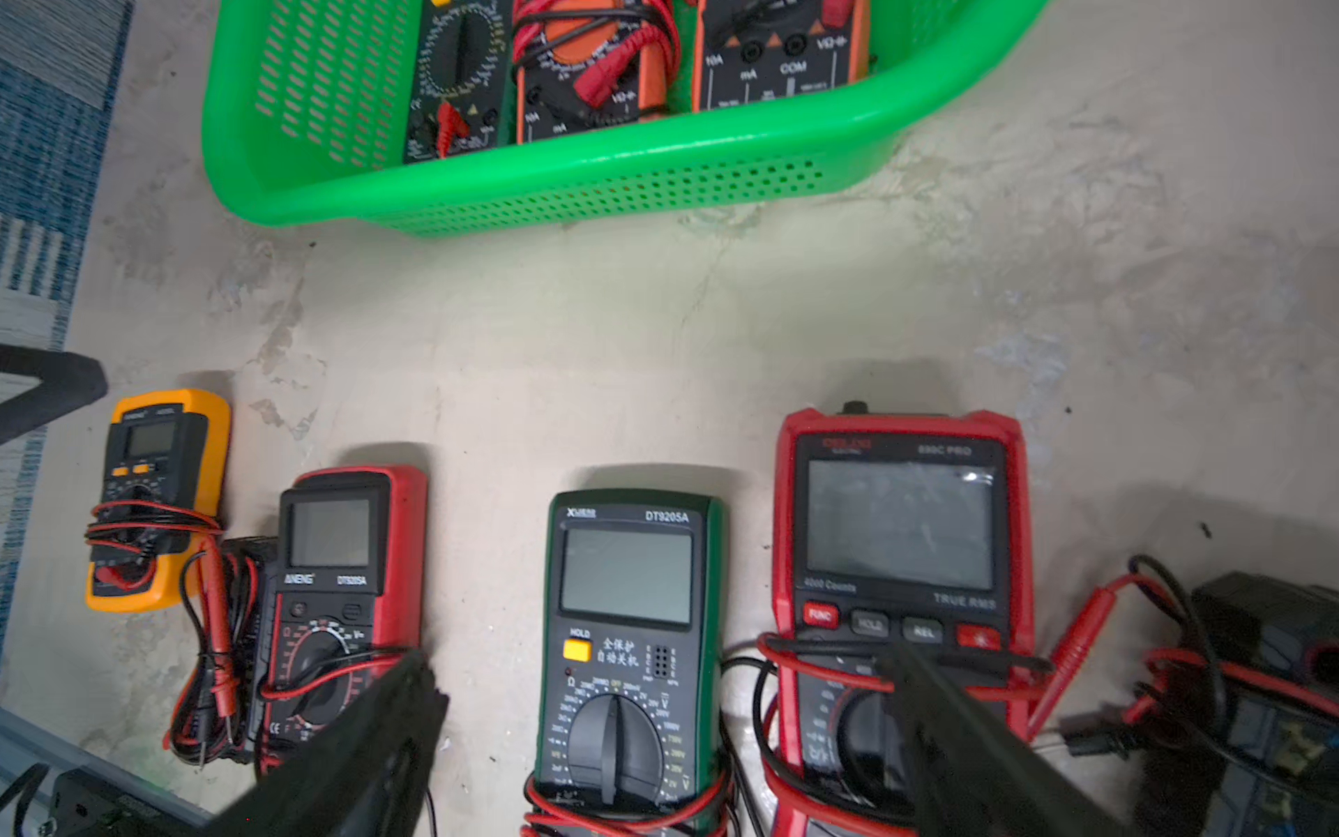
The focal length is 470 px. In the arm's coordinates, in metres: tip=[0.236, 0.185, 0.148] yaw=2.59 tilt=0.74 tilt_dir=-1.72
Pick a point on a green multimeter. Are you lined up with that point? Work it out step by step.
Green multimeter: pixel (627, 653)
Where the gripper would land if it went straight down: (758, 591)
Offset right in the image ≈ -0.054 m
Offset up in the image ≈ -0.024 m
Image right, in the arm's axes = (cos(yaw), sin(yaw)) = (cos(2.59), sin(2.59)) = (-0.852, 0.524)
Image up, in the arm's axes = (-sin(yaw), cos(yaw)) = (-0.524, -0.852)
Move = offset right × image right + offset up × image up = -0.054 × (-0.852, 0.524) + (-0.024) × (-0.524, -0.852) = (0.059, -0.008) m
Goal = tip + move = (0.236, 0.185) + (0.059, -0.008) = (0.295, 0.177) m
Distance to move = √(0.059² + (-0.008)²) = 0.060 m
Lined up (within 0.02 m)? 0.060 ≥ 0.02, so no
